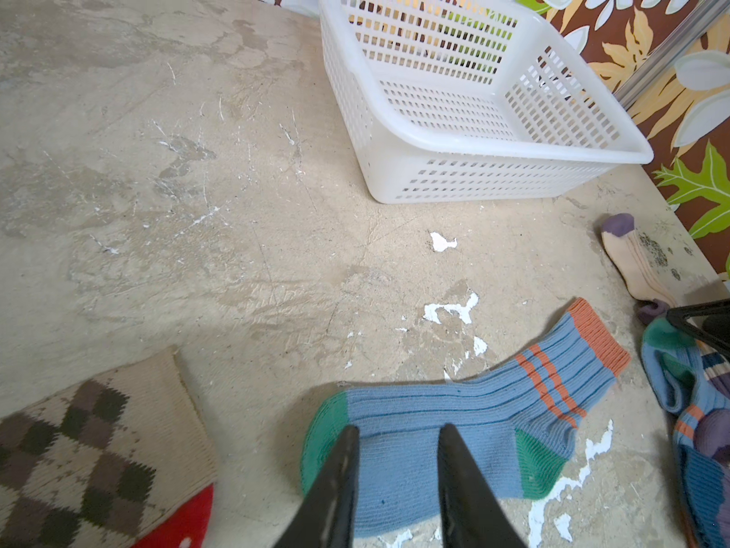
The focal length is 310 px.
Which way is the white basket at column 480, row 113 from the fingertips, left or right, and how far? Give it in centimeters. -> 11.1 to the right
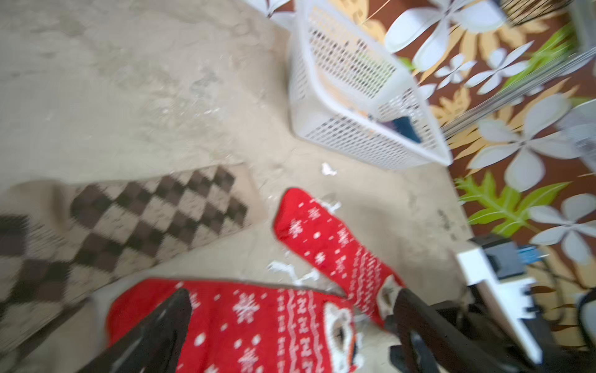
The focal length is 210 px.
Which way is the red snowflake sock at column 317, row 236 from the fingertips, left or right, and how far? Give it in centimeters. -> 2.9 to the right
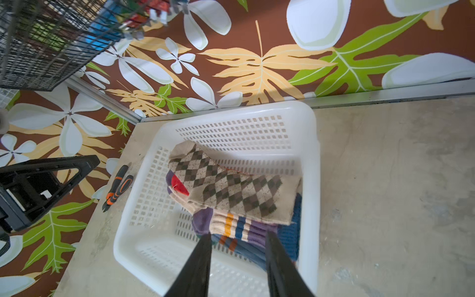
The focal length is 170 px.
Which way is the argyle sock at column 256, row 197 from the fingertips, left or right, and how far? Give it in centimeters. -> 2.9 to the right
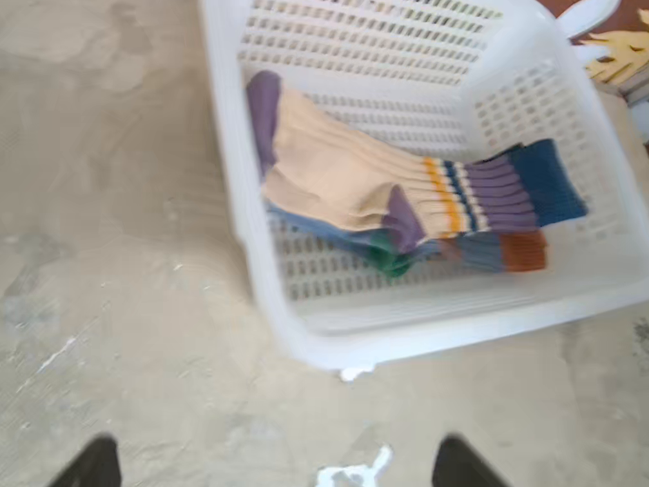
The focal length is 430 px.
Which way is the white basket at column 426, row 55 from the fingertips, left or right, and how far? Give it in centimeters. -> 13.7 to the right
